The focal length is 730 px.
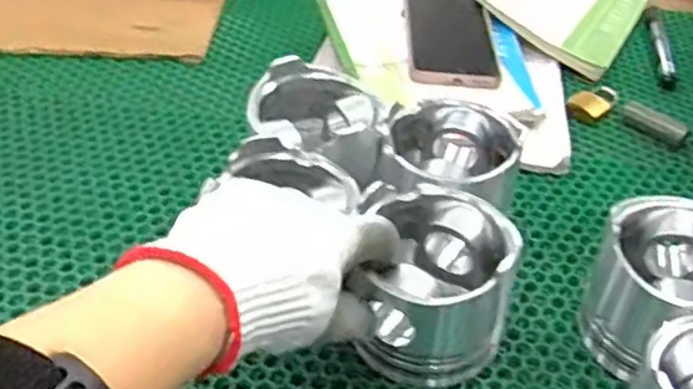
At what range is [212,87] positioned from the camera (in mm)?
643

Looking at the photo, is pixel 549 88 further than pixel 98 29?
No

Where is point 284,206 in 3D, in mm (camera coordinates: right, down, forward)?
(-30, 6, 363)

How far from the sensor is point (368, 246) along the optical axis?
0.375m

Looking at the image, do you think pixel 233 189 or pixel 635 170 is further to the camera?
pixel 635 170

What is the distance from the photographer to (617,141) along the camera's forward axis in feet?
1.978

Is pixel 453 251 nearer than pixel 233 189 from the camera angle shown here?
No

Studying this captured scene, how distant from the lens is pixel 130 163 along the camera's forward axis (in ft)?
1.871

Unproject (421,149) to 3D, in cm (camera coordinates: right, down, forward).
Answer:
(5.3, -3.2, 51.9)

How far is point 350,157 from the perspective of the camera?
473 mm

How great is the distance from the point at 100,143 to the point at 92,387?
1.298 feet

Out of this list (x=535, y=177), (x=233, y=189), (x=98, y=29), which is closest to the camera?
(x=233, y=189)

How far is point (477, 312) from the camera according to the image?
1.323ft

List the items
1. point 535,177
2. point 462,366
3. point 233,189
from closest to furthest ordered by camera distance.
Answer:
point 233,189
point 462,366
point 535,177

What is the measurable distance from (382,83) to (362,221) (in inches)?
9.72

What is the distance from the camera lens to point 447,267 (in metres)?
0.433

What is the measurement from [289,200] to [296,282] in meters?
0.062

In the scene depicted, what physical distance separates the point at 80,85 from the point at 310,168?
289 mm

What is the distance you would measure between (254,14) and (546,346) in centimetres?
46.3

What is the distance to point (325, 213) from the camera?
366mm

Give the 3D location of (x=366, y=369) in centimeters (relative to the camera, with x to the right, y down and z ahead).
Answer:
(1.2, 10.3, 42.8)

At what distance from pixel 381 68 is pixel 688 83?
0.292 metres

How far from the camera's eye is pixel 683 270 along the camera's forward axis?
43.7 cm
